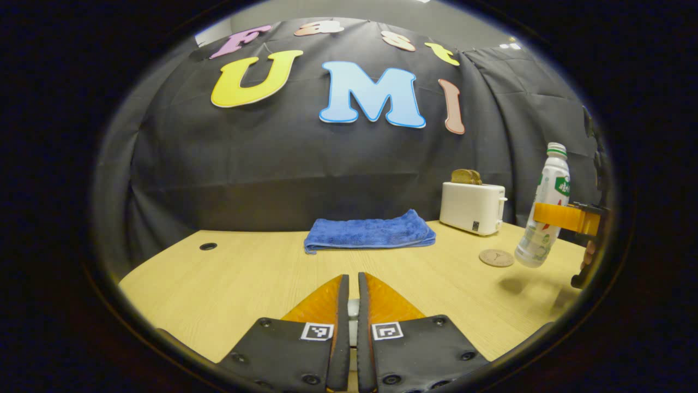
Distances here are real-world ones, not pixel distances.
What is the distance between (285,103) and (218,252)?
53.2cm

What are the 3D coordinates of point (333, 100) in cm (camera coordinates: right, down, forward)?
(-5.0, -36.8, 46.5)

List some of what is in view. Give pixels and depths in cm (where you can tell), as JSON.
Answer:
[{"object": "table", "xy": [229, 284], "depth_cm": 23.2}, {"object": "coaster", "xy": [496, 257]}]

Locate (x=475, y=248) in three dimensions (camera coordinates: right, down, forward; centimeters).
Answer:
(33.3, 13.8, 35.7)

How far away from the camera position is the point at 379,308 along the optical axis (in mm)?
79

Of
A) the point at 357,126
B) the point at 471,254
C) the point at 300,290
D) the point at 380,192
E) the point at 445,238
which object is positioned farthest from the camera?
the point at 380,192

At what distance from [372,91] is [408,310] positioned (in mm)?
640

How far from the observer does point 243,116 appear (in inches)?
16.61

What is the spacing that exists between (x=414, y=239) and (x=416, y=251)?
0.041 m

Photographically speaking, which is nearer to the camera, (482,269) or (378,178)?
(482,269)

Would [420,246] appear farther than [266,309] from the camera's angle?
Yes

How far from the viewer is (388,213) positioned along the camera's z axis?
57.9cm

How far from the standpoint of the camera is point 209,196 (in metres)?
0.455

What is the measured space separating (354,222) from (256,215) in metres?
0.317

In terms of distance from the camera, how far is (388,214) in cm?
58.0

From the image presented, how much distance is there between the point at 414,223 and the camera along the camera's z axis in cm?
48.0

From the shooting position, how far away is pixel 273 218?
517 mm

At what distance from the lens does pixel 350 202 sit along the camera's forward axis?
54.7cm
